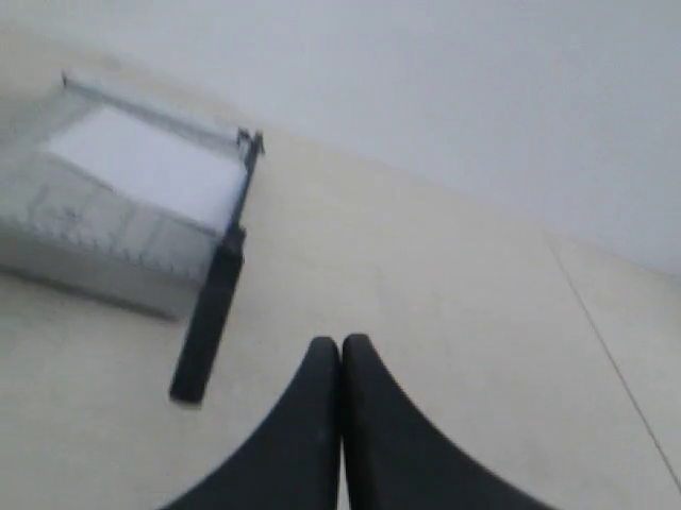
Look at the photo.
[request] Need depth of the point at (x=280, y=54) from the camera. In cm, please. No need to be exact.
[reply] 63 cm
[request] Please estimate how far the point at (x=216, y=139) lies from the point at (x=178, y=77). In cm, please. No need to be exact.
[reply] 18 cm
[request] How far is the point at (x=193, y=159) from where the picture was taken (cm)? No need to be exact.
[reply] 48 cm
